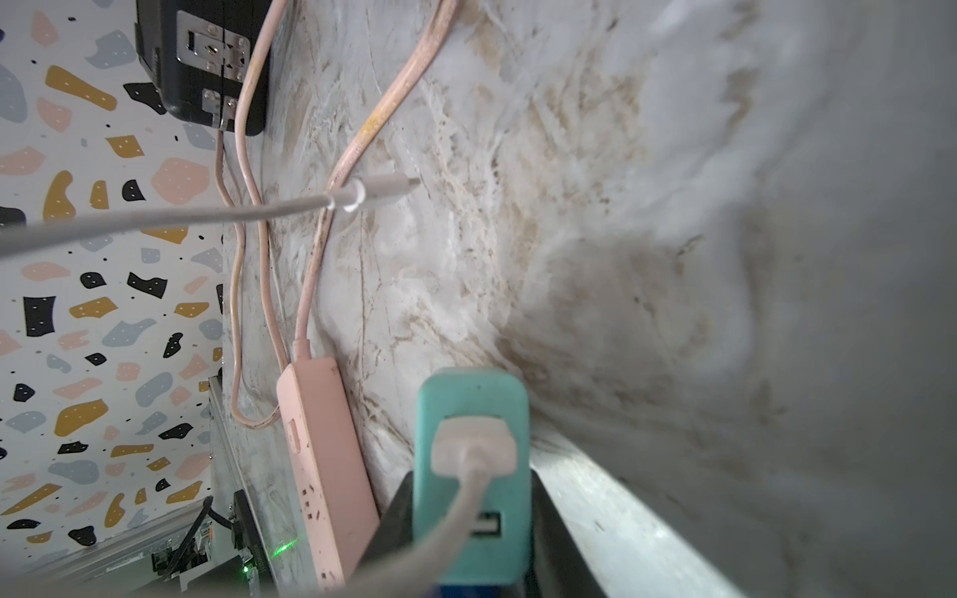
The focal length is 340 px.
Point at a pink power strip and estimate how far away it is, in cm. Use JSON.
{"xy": [340, 516], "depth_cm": 18.0}
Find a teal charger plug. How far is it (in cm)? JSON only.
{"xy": [460, 391], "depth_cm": 8.3}
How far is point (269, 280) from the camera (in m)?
0.281
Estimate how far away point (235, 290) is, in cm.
36.2
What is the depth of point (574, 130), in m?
0.096
